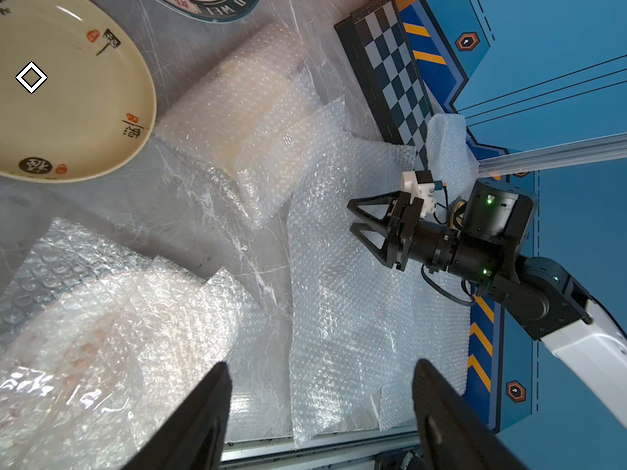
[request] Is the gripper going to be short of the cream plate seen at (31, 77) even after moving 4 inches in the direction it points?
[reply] yes
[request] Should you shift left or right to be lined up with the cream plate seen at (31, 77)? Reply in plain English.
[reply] Relative to my fingers, the cream plate seen at (31, 77) is on my left.
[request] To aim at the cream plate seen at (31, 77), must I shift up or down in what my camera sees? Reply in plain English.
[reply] The gripper, to aim squarely at the cream plate seen at (31, 77), must move in the image up.
